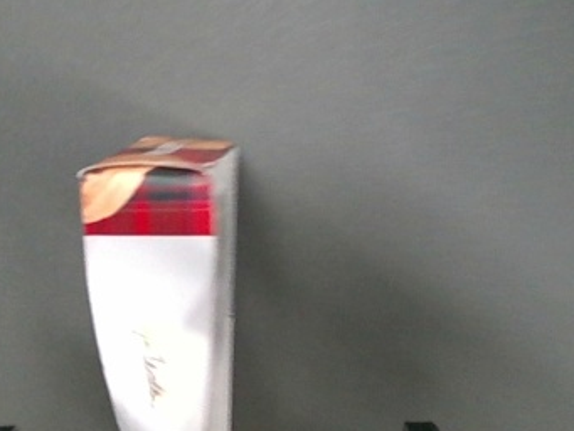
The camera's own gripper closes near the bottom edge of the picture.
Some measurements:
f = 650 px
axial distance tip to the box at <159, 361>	3.3 cm
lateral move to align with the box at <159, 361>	1.7 cm to the left
